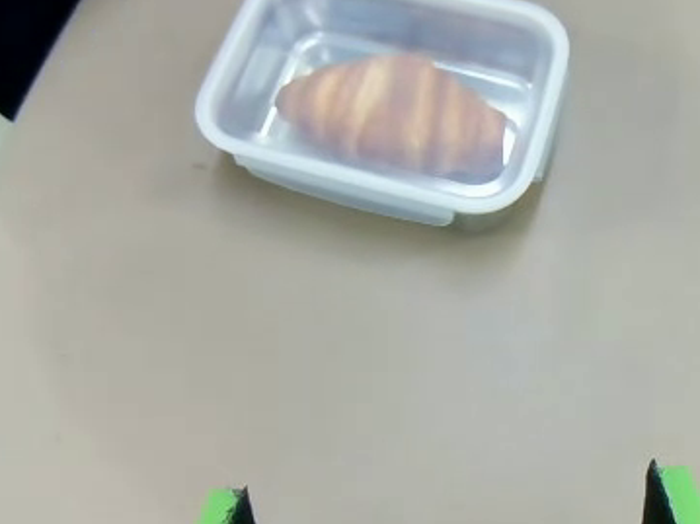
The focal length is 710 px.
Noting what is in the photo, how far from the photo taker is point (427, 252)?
0.404 m

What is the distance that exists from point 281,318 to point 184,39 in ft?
0.720

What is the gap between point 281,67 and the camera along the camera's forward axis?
44.9 cm

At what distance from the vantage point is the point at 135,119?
467mm

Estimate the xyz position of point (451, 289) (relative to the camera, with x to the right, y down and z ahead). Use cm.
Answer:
(5.7, 1.5, 39.5)

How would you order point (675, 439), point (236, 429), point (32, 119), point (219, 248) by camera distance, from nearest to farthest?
point (675, 439), point (236, 429), point (219, 248), point (32, 119)

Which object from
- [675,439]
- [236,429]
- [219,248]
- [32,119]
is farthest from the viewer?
[32,119]

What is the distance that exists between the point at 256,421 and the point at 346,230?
122 millimetres

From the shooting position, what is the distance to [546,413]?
366 millimetres

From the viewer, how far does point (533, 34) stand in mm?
383

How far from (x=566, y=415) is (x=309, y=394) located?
0.467 feet

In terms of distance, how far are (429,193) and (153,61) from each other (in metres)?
0.245

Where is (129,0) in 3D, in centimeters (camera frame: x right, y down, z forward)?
(-17.2, -19.9, 50.3)

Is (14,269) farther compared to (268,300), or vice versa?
(14,269)

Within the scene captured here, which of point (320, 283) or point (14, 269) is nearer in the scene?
point (320, 283)

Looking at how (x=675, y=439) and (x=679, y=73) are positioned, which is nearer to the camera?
(x=675, y=439)

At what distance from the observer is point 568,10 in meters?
0.442

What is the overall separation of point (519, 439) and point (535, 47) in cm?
22.3

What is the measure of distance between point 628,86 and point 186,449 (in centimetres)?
35.0

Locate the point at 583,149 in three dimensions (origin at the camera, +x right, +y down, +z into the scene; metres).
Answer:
(0.140, -0.070, 0.409)

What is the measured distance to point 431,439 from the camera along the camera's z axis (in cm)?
37.2

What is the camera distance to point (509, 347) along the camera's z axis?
380 millimetres

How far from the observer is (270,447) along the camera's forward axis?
385 millimetres
